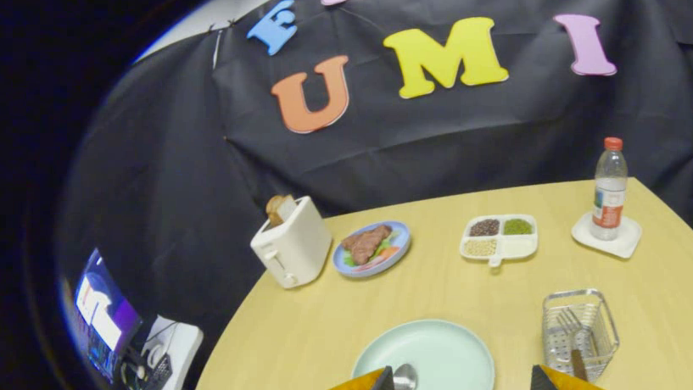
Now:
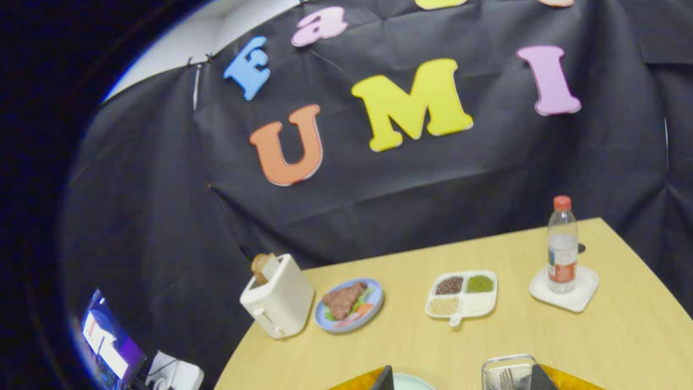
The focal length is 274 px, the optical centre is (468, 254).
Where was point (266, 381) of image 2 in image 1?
[272, 336]
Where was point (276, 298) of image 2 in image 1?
[291, 239]
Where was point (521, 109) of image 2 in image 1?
[557, 68]
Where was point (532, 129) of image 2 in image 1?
[567, 87]
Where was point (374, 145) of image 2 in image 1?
[404, 93]
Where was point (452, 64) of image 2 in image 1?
[489, 21]
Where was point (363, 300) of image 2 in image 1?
[388, 243]
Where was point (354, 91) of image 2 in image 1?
[386, 42]
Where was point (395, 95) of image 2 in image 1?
[429, 46]
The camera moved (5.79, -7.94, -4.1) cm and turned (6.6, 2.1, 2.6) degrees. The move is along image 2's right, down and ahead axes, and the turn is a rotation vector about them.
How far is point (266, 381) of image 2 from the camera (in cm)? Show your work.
In image 1: (272, 336)
Lens distortion: too large to triangulate
Depth by eye ≈ 42.8 cm
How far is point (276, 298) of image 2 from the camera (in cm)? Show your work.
In image 1: (291, 239)
Lens distortion: too large to triangulate
Depth by eye ≈ 51.1 cm
